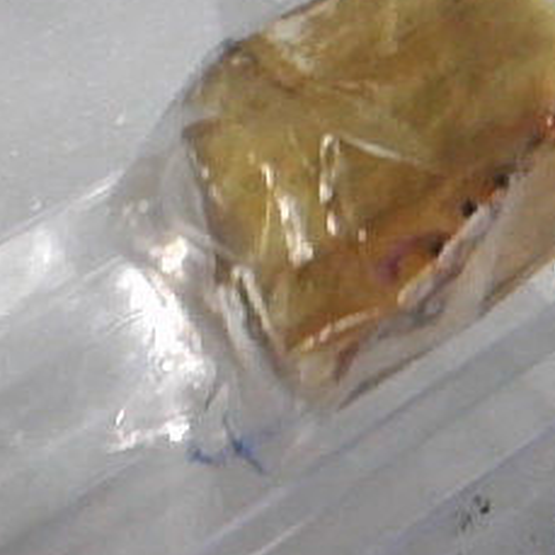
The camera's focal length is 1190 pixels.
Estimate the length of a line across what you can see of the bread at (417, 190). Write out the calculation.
Actual size ≈ 6.7 cm
Endpoints: (304, 6), (486, 301)
Size in pixels = √((486 - 304)² + (301 - 6)²) = 347 px
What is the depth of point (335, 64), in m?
0.21
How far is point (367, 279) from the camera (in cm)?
19.8
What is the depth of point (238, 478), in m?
0.36
